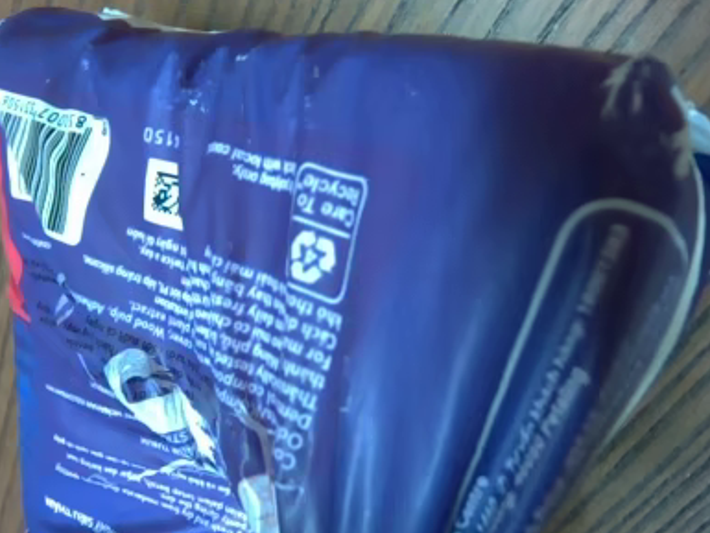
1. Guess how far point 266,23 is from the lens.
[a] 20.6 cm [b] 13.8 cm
[b]
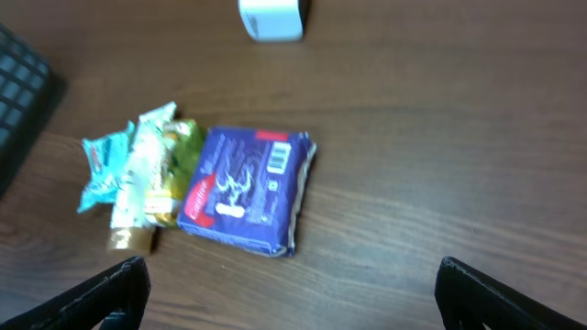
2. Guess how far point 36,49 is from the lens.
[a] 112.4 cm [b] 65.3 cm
[b]
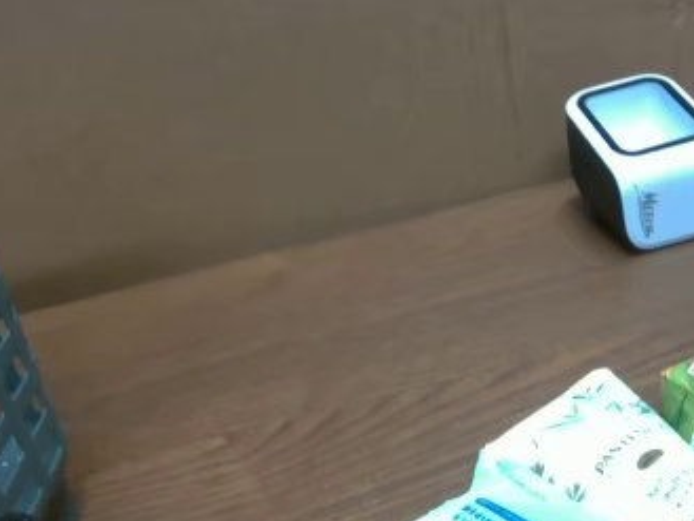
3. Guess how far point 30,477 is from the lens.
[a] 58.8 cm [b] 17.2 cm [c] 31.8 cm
[c]
